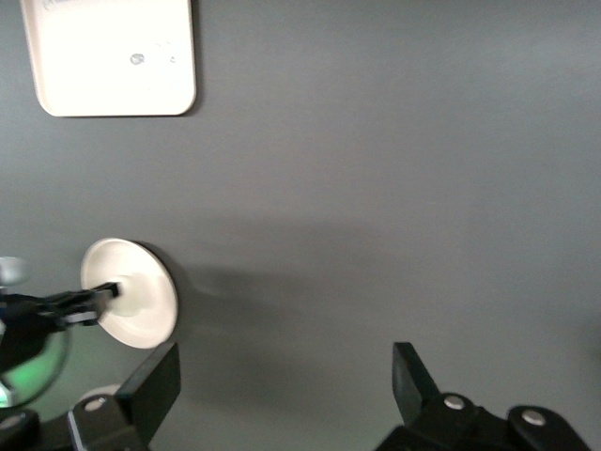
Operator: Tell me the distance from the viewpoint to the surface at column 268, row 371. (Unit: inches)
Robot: About 22.9 in.
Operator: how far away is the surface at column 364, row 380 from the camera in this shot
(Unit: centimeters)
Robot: About 52.4 cm.
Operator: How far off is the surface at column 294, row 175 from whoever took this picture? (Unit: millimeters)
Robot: About 486 mm.
